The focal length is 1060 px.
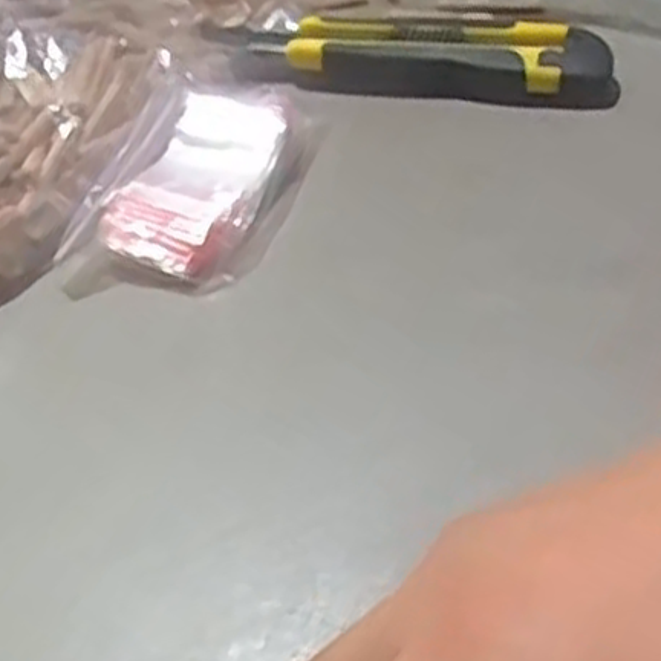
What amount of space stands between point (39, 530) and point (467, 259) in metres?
0.179

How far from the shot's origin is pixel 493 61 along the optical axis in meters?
0.455

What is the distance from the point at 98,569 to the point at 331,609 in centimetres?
7.3

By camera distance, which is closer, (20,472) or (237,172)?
(20,472)

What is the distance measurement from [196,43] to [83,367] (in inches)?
7.09

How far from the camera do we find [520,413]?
1.091 ft

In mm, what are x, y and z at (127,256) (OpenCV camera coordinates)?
(-75, -27, 400)

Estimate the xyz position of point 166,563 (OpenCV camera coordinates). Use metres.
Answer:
(-0.048, 0.069, 0.313)

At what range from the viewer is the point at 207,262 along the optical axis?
1.294 ft

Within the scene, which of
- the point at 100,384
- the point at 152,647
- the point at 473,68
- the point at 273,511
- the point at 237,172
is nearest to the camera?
the point at 152,647

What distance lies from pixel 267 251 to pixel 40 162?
0.096 metres

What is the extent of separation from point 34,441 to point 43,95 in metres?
0.162

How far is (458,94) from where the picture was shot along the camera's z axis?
464mm

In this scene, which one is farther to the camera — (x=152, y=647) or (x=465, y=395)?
(x=465, y=395)

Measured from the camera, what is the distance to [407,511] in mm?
309

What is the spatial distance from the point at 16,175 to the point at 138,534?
16.3cm

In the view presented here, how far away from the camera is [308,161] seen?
44.1 centimetres

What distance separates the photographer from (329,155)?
17.58 inches

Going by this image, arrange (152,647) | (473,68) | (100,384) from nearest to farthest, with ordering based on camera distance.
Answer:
(152,647) < (100,384) < (473,68)

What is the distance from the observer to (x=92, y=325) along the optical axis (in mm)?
390

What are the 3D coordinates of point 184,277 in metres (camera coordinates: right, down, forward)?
(-0.053, -0.019, 0.392)

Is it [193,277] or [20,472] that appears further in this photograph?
[193,277]

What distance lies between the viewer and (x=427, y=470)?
0.323 m
